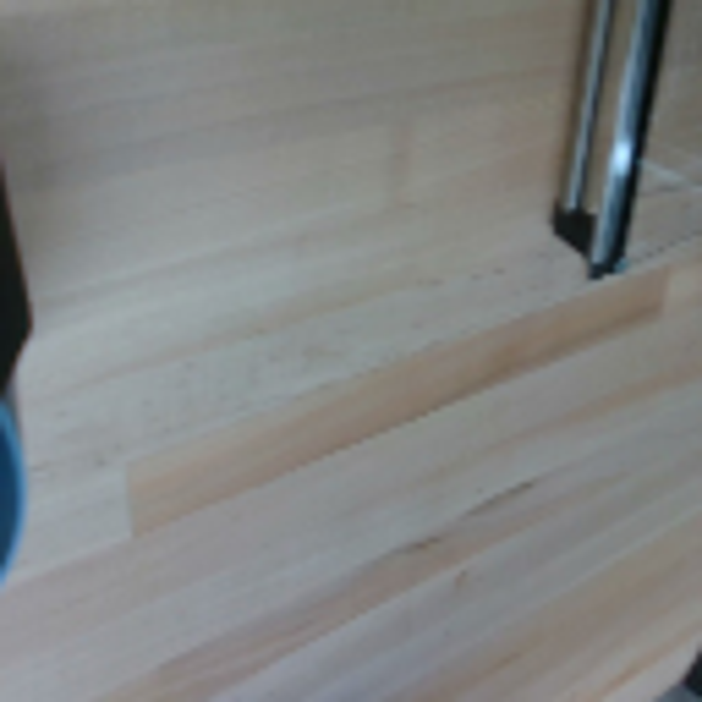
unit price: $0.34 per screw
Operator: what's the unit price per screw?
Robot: The unit price is $0.34 per screw.
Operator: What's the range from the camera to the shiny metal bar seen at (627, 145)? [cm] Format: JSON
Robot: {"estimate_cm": 37.8}
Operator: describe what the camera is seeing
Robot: A blurry view of a light wood-plank surface, with shiny metal bars at the upper right, a blue rounded object cut off at the left edge and dark shapes at the edges.
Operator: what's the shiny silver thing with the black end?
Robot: It looks like a pair of shiny metal bars joined by a black piece at the bottom.
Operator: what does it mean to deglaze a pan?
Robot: adding liquid to loosen the browned bits
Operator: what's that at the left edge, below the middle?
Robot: part of a blue rounded object
